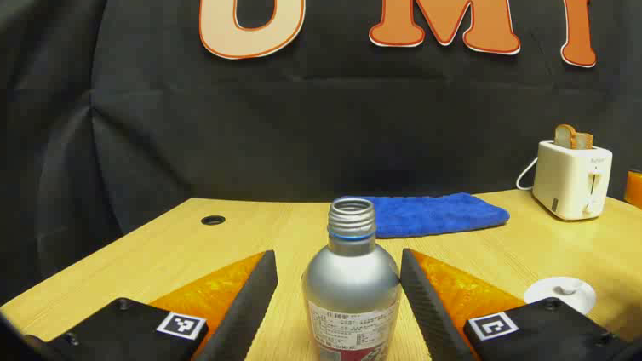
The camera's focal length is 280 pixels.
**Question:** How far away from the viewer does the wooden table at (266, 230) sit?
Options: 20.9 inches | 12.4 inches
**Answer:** 20.9 inches

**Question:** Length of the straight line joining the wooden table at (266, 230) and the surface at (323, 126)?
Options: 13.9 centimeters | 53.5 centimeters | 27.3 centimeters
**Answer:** 27.3 centimeters

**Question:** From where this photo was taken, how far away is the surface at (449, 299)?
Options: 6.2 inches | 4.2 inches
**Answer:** 4.2 inches

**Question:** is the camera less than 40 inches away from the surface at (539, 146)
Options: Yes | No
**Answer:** Yes

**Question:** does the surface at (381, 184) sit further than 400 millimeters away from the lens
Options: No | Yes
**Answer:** Yes

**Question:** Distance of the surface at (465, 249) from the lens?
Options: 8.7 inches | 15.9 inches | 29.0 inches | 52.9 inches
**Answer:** 15.9 inches

